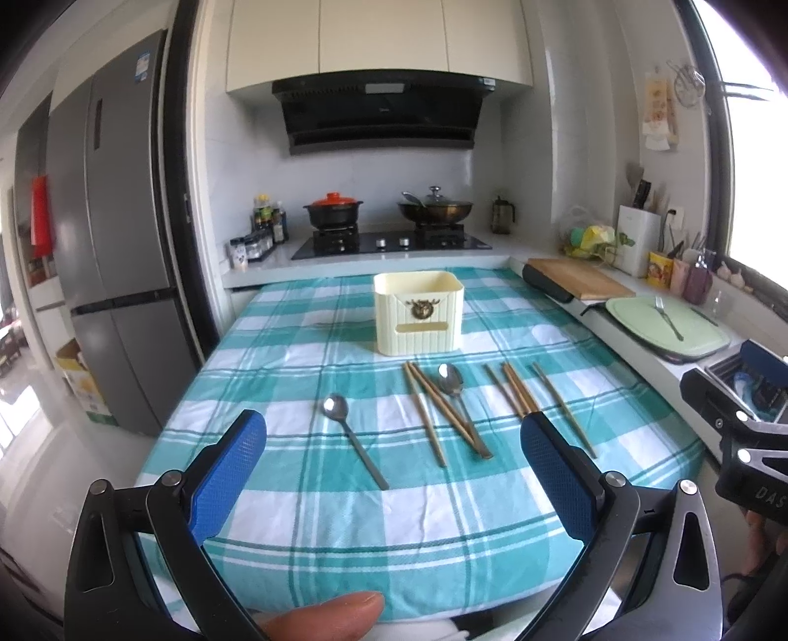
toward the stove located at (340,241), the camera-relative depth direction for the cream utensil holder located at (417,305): farther
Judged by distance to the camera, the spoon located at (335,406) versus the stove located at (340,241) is closer.
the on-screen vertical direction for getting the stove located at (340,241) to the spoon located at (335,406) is down
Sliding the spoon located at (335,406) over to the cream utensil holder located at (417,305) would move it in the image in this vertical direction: up.
